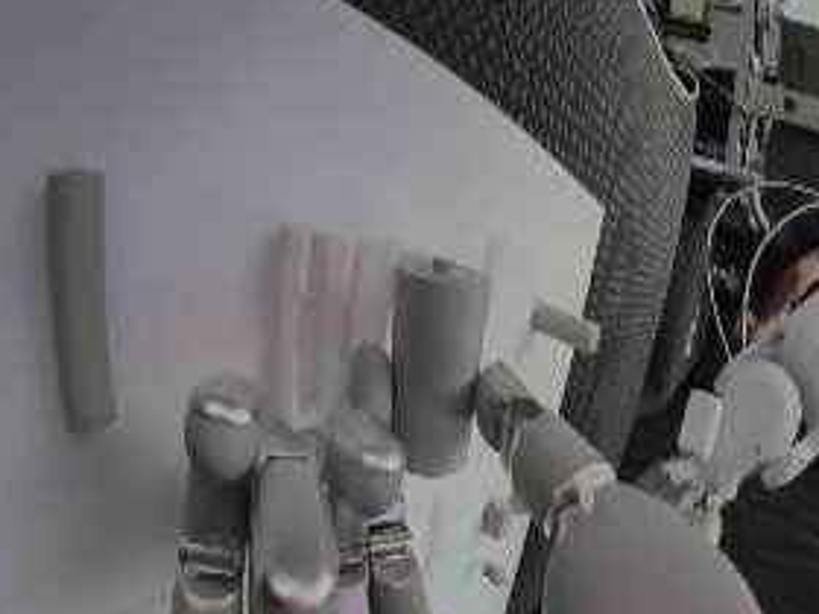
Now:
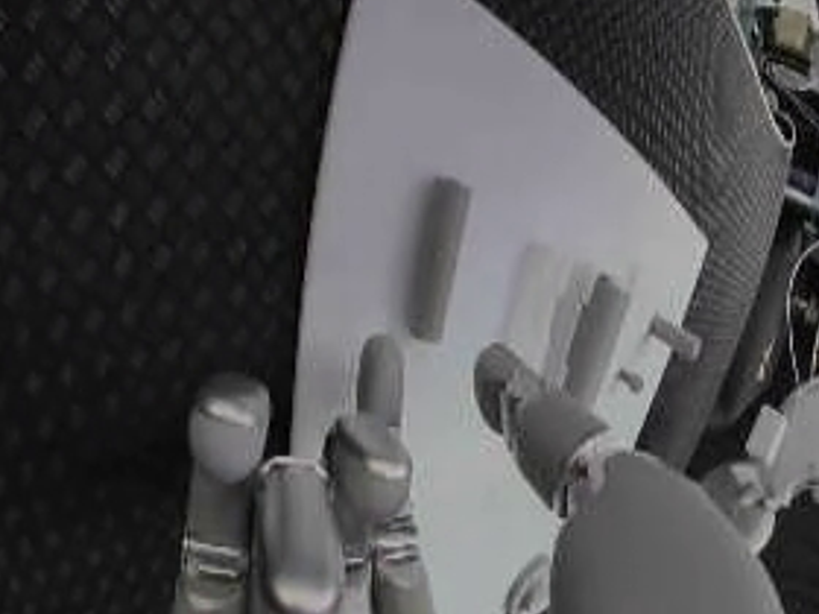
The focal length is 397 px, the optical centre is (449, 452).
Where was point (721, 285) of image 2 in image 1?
[630, 262]
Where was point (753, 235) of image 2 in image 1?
[660, 201]
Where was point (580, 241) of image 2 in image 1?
[389, 220]
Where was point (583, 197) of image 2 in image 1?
[381, 155]
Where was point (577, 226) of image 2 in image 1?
[379, 199]
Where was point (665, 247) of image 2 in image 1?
[542, 217]
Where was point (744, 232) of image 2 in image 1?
[650, 198]
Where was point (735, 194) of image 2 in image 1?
[634, 153]
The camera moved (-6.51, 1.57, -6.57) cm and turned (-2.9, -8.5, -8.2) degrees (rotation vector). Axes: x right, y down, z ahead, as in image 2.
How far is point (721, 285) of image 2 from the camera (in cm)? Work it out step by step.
Match in image 1: (630, 262)
Lens distortion: too large to triangulate
Depth: about 42.1 cm
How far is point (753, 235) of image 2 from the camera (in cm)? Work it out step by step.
Match in image 1: (660, 201)
Lens distortion: too large to triangulate
Depth: about 44.6 cm
